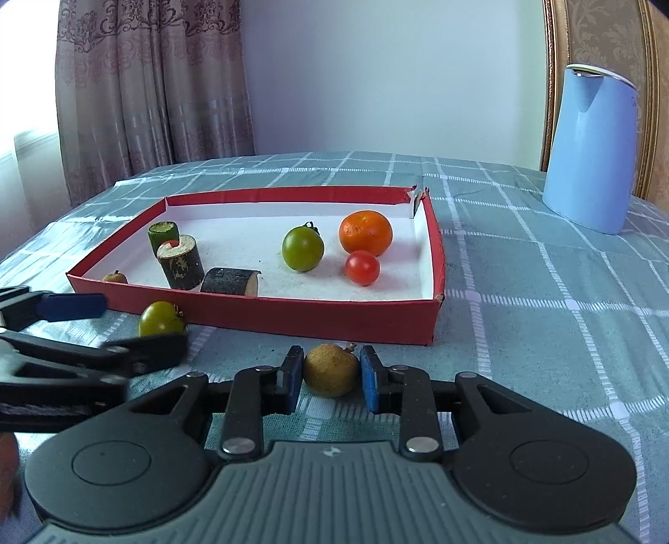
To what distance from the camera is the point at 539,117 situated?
0.749 meters

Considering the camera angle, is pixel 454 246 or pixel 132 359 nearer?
pixel 132 359

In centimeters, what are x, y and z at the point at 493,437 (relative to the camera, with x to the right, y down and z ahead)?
(3.5, 3.4, 5.4)

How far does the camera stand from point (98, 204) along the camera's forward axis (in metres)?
0.525

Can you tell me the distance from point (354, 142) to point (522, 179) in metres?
0.791

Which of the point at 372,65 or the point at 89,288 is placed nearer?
the point at 89,288

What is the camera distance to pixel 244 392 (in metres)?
0.079

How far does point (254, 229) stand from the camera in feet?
1.073

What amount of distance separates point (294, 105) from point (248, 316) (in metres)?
1.242

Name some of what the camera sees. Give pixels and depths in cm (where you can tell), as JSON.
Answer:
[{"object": "green stump", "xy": [162, 234]}, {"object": "small brown fruit", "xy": [330, 370], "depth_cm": 12.7}, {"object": "red tray", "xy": [259, 312], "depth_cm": 18.2}, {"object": "small red tomato", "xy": [362, 266], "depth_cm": 22.6}, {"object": "dark stump", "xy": [180, 261], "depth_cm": 22.5}, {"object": "blue jug", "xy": [590, 146]}]

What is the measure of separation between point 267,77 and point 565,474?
1471 mm

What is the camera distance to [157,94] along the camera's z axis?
33.66 inches

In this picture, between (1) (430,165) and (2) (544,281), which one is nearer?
(2) (544,281)

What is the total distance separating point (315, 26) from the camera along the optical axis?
0.930m

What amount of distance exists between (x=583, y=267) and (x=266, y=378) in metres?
0.313

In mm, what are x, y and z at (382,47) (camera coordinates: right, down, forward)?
(186, -827, 884)

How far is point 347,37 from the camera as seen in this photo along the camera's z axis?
35.86 inches

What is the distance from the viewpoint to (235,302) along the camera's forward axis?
179mm
